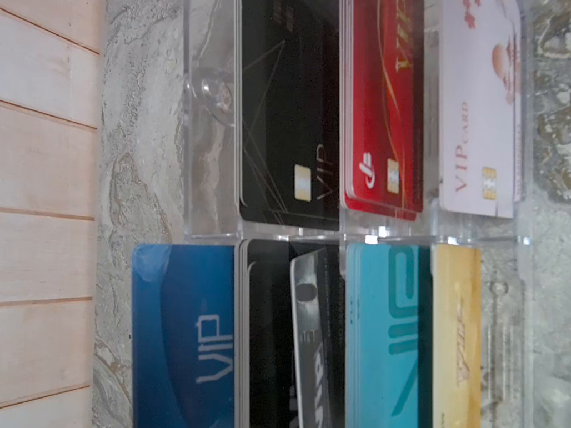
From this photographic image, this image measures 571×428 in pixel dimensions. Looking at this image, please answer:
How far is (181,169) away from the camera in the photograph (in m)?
0.27

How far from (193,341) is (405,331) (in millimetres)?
73

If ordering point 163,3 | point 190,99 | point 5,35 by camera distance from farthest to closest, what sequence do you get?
1. point 5,35
2. point 163,3
3. point 190,99

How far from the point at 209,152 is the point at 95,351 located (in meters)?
0.19

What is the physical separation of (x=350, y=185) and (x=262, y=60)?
46 millimetres

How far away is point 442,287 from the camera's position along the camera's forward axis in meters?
0.13

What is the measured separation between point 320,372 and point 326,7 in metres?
0.13

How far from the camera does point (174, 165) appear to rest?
10.93 inches

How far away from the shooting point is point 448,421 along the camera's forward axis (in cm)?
12.5

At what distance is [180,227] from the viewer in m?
0.27

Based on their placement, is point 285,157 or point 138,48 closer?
point 285,157

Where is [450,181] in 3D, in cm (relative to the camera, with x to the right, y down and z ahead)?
(5.8, -1.0, 13.1)

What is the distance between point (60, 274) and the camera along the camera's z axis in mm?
338

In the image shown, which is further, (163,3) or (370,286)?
(163,3)

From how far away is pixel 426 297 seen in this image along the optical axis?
13.5 cm

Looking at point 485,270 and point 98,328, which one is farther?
point 98,328

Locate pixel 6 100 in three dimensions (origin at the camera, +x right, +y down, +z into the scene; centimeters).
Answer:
(-21.6, -8.0, 31.6)

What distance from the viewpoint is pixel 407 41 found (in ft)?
0.49

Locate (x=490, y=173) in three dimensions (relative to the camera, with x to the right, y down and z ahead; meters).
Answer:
(0.080, -0.014, 0.144)

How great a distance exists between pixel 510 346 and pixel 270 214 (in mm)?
121

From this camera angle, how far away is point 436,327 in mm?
123

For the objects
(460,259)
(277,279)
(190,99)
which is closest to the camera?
(277,279)

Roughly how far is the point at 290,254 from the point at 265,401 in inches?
1.73
